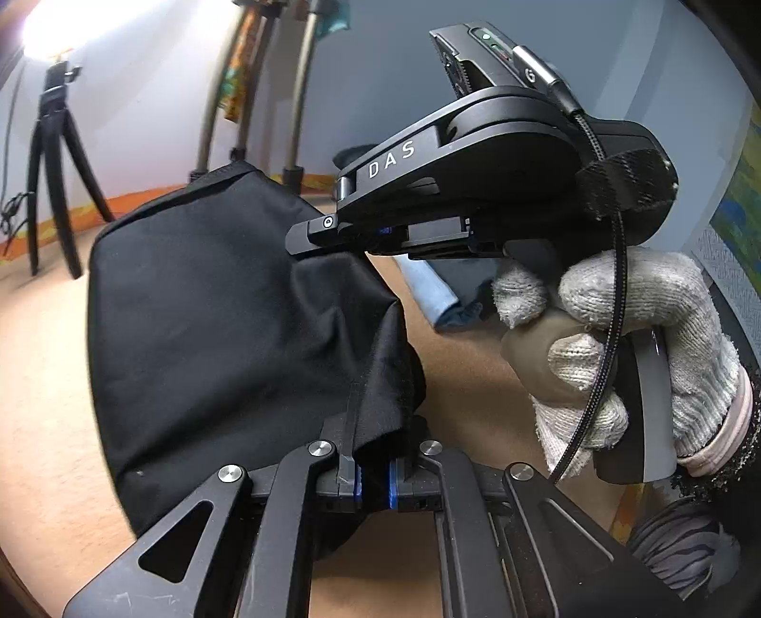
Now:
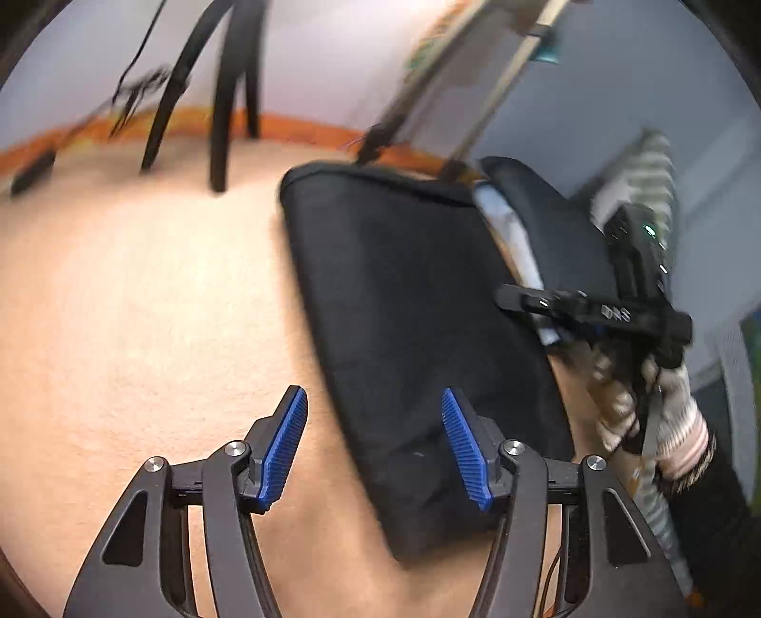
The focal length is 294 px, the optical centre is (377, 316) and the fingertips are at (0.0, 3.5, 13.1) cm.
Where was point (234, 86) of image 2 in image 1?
[62, 184]
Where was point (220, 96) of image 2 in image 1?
[55, 196]
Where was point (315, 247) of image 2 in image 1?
[109, 293]
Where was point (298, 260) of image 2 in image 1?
[92, 312]
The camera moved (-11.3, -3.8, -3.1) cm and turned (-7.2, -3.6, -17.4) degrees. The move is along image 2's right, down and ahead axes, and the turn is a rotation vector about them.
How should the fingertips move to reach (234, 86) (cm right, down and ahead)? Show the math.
Same point in image 1: (62, 184)
Lens distortion: too large to triangulate
Estimated depth: about 13.9 cm
Right of the camera: about -10.0 cm
Down from the camera: about -16.1 cm
From the fingertips = (right, down, depth) - fingertips = (-10.0, -16.1, 13.9) - (0.0, 3.5, 13.1) = (-10.0, -19.6, 0.8) cm
Between the fingers? no
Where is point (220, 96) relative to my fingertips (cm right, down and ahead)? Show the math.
Same point in image 1: (55, 196)
Lens distortion: too large to triangulate
Estimated depth: about 14.2 cm
Right of the camera: about -11.1 cm
Down from the camera: about -15.7 cm
From the fingertips = (right, down, depth) - fingertips = (-11.1, -15.7, 14.2) - (0.0, 3.5, 13.1) = (-11.1, -19.2, 1.1) cm
Between the fingers? no
